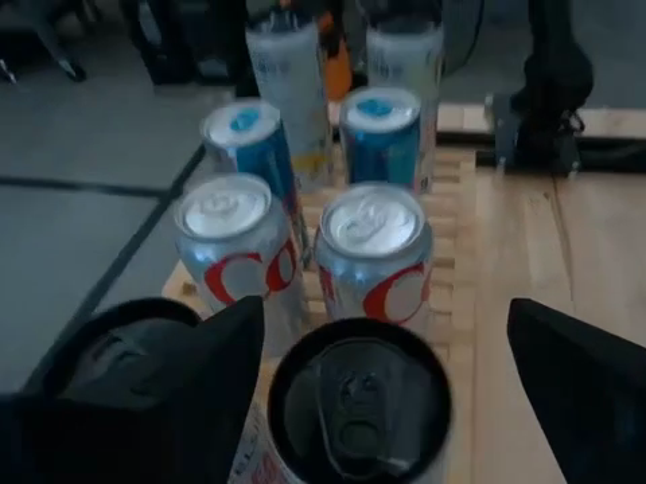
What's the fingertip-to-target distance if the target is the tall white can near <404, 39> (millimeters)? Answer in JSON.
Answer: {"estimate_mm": 252}
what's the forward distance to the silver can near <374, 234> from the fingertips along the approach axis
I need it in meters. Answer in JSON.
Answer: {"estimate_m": 0.110}
